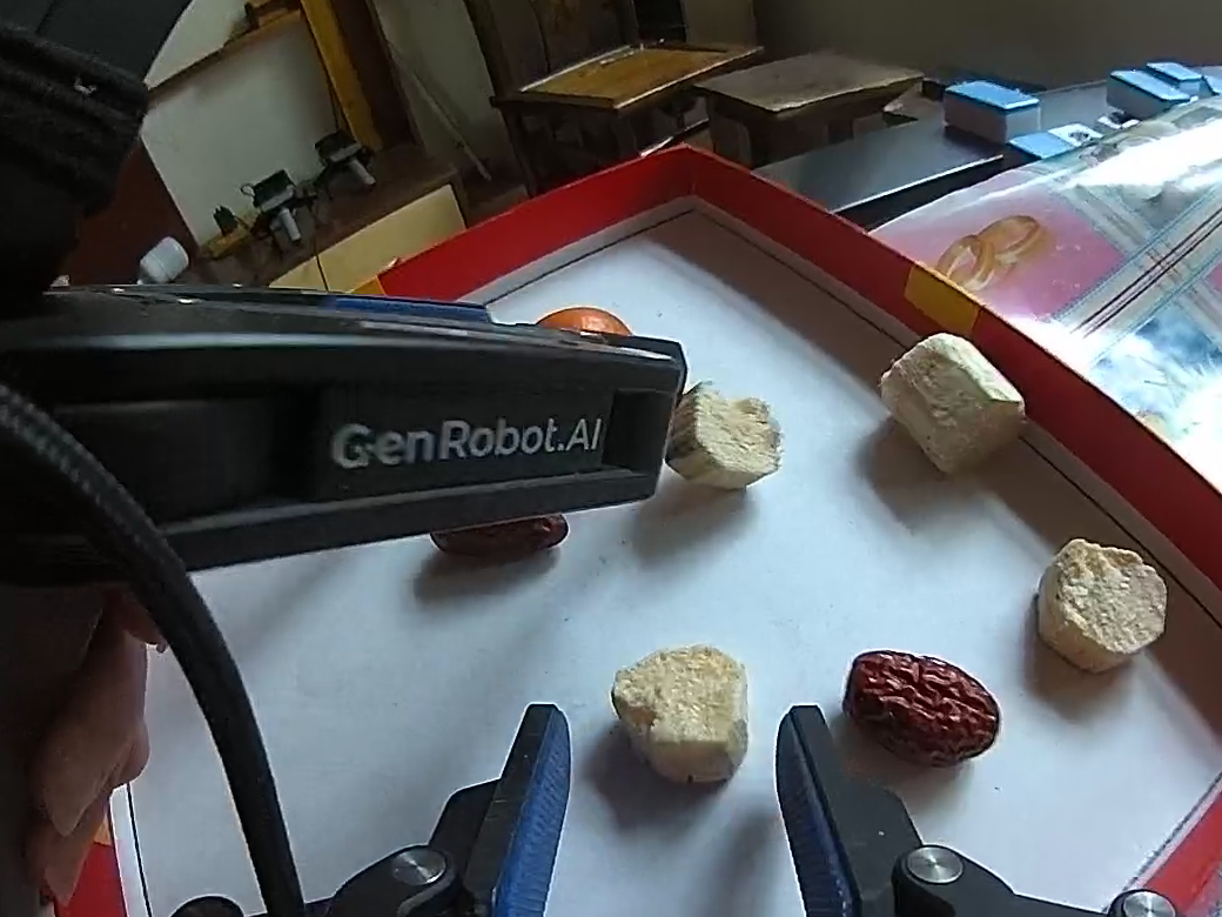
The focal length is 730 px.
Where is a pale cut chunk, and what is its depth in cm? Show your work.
Position in the image: (678, 705)
Edge pixels: (678, 648), (681, 781)
Size in pixels = √((681 - 678)² + (781 - 648)²) = 133 px
Physical size ≈ 2.4 cm
Distance = focal length × physical size / size in pixels = 730 × 2.4 / 133 = 13.2 cm
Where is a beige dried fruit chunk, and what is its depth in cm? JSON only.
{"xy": [1102, 600], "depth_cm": 12.7}
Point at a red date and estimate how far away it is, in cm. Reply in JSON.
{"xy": [926, 710], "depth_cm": 11.9}
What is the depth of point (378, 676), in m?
0.155
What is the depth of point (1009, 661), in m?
0.137
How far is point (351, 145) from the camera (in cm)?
144.8
